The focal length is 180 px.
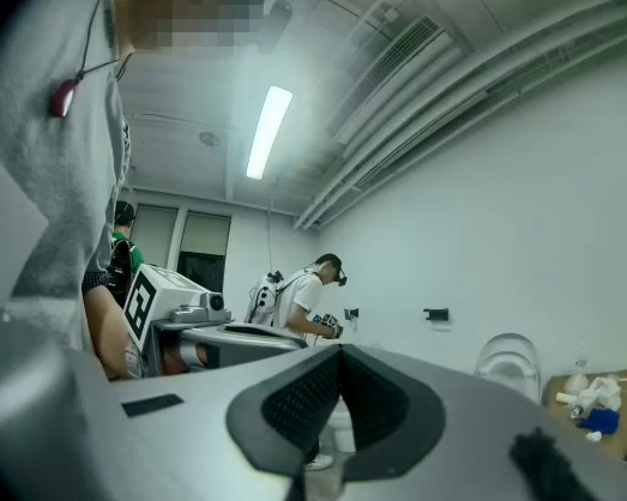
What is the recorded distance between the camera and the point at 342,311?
2.359 metres

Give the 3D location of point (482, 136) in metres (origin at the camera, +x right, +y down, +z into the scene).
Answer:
(1.258, -0.913, 0.884)

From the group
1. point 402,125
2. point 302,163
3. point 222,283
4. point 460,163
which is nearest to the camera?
point 460,163

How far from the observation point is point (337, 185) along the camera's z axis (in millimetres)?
2189

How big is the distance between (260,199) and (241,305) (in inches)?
65.39

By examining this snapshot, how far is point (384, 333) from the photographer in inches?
64.37

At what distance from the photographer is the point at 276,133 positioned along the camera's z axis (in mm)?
1427

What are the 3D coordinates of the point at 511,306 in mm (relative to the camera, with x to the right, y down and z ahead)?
(1176, 347, 675)

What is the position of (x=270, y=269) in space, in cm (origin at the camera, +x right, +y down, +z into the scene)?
(-68.2, 29.0, 286.0)

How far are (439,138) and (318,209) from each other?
5.952 feet

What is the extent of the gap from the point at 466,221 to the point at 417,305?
796 millimetres

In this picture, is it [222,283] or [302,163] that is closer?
[302,163]

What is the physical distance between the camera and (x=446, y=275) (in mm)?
1133

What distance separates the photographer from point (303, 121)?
5.233 feet

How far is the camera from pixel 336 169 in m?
1.982

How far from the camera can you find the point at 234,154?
191.7 cm

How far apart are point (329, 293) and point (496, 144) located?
2.637 m

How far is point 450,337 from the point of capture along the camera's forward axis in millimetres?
1023

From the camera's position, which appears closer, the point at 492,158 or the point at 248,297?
the point at 492,158

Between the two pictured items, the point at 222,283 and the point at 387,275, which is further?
the point at 222,283

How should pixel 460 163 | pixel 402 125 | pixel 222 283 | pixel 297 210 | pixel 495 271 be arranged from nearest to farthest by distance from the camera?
1. pixel 495 271
2. pixel 460 163
3. pixel 402 125
4. pixel 222 283
5. pixel 297 210

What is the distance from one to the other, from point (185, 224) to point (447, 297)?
11.452 ft

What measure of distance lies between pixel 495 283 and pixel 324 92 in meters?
1.992
